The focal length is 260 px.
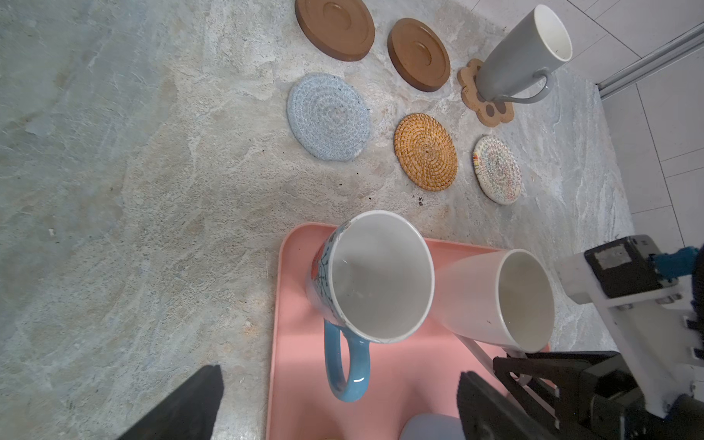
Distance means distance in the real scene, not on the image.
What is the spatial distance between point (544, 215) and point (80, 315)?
60.4 cm

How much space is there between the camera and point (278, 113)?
28.8cm

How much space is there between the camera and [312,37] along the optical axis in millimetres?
328

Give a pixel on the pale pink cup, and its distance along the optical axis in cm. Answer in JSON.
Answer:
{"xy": [495, 300], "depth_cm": 21.2}

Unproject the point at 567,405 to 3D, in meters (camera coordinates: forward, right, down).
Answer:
(0.178, 0.146, 0.118)

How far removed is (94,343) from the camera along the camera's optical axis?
17.8 centimetres

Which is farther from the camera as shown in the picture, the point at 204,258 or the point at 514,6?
the point at 514,6

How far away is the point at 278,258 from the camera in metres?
0.24

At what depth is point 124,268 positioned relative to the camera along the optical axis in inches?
7.72

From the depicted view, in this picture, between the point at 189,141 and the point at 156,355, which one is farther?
the point at 189,141

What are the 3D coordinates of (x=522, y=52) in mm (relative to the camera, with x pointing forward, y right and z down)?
(378, 234, -214)

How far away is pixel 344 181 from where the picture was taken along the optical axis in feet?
1.00

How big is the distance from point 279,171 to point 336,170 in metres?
0.07

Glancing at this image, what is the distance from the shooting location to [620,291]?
0.546 ft

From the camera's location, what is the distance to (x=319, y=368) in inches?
9.37

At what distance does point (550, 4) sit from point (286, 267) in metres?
0.71

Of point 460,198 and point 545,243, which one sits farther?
point 545,243

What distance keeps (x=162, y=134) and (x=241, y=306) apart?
163 millimetres
